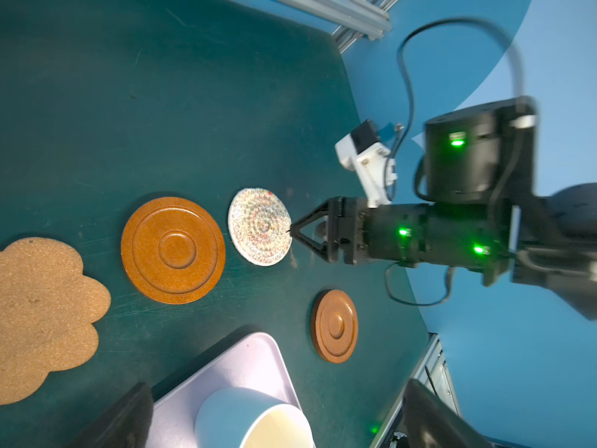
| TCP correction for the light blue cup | Left 2.6 cm, then down 12.2 cm |
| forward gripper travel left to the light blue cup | 6.4 cm |
